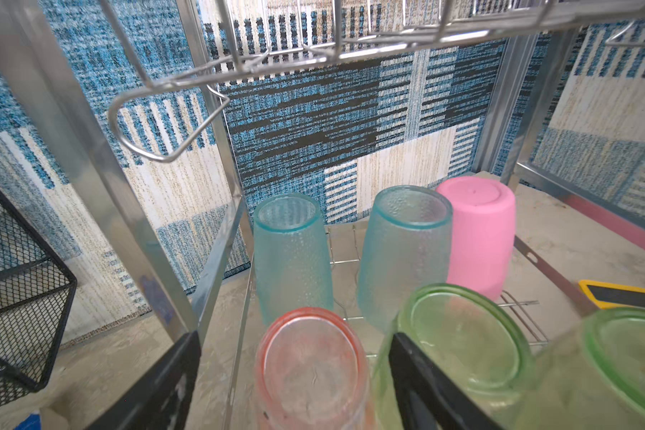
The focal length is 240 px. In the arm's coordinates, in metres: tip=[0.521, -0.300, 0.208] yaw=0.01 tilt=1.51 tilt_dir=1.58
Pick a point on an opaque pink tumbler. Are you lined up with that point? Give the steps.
Opaque pink tumbler: pixel (482, 199)
Spot straight below the gripper: (302, 406)
Offset right in the image: about 0.166 m
Offset up in the image: about 0.125 m
Image right, in the arm's axes = (cos(yaw), sin(yaw)) = (cos(0.01), sin(0.01)) = (1.000, 0.010)
Image up, in the arm's axes = (-sin(yaw), cos(yaw)) = (-0.010, 1.000)
Move = offset right * image right + offset up * image up = 0.166 * (1.000, 0.010) + 0.125 * (-0.010, 1.000) = (0.165, 0.127) m
Target = tip + move = (0.521, -0.300) + (0.165, 0.127) = (0.686, -0.173) m
Length of the move = sqrt(0.165^2 + 0.127^2) = 0.208 m
Lined up (within 0.02 m)? 0.208 >= 0.02, so no
